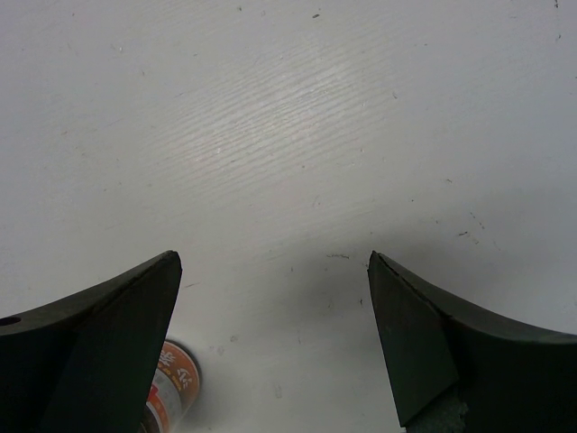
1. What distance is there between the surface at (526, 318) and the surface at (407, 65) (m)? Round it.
0.19 meters
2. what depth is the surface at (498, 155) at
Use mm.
224 millimeters
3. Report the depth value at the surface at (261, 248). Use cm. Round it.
26 centimeters
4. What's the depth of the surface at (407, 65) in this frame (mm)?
225 millimeters
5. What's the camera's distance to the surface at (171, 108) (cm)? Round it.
25 centimeters
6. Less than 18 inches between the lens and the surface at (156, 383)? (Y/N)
Y
